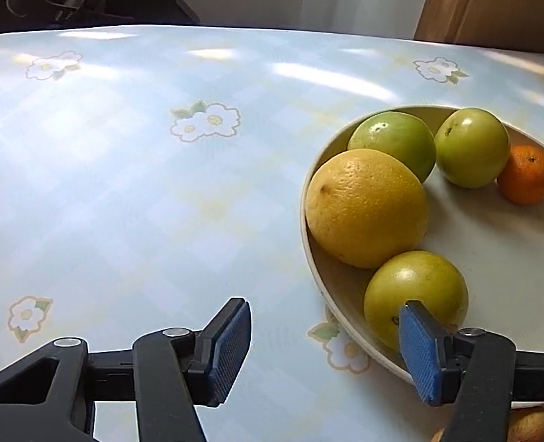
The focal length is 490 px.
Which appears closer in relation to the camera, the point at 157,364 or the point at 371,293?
the point at 157,364

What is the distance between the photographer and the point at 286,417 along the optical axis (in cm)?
20.7

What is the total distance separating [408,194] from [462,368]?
129 millimetres

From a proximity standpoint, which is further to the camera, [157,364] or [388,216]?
[388,216]

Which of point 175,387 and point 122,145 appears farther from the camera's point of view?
point 122,145

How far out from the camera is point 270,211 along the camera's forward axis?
0.275 meters

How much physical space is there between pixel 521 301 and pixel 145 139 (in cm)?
24.3

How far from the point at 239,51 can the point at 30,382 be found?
326 millimetres

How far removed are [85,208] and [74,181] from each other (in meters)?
0.022

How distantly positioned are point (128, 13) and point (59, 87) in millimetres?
439

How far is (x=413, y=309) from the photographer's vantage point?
5.27 inches

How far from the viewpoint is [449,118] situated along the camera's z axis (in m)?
0.278

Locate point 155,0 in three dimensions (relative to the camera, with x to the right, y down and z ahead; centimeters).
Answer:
(-18.3, -32.8, 68.6)

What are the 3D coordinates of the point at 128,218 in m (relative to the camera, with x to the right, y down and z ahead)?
(-0.078, -0.001, 0.263)

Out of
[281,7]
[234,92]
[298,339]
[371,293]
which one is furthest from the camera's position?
[281,7]

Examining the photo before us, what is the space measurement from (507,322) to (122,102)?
27.6 centimetres

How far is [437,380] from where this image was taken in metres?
0.100

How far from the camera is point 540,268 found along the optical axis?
0.261 m

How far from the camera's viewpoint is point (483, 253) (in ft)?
0.868

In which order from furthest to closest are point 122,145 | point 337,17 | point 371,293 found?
point 337,17 > point 122,145 > point 371,293

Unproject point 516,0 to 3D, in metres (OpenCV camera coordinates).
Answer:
(0.238, -0.218, 0.412)

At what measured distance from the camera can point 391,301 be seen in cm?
20.2

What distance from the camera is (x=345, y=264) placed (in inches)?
9.21
